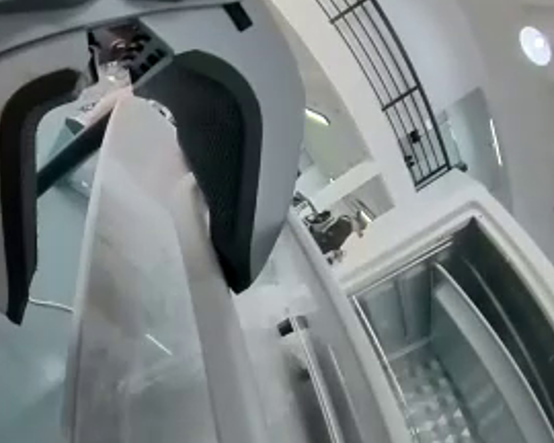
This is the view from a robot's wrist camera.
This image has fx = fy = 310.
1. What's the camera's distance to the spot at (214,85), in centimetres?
about 11.1cm
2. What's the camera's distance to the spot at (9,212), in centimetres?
about 7.5cm
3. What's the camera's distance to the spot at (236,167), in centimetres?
about 12.2cm
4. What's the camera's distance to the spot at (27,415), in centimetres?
about 50.7cm
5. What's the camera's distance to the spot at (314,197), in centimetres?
about 561.9cm
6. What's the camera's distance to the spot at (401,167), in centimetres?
about 572.3cm
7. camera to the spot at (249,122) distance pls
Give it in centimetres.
about 11.6cm
